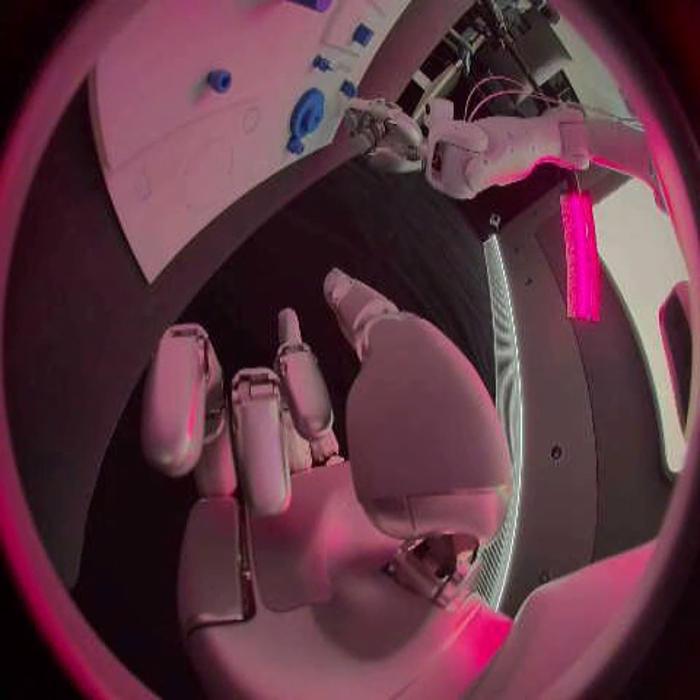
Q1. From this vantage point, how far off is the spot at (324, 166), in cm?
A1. Approx. 41.2 cm

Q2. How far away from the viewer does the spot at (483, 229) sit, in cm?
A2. Approx. 229.6 cm

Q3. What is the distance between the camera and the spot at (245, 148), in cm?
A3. Approx. 15.3 cm

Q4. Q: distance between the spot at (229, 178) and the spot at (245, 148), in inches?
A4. Approx. 1.3 in

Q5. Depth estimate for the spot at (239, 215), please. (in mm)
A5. Approx. 247 mm

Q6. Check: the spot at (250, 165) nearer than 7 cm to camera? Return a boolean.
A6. False

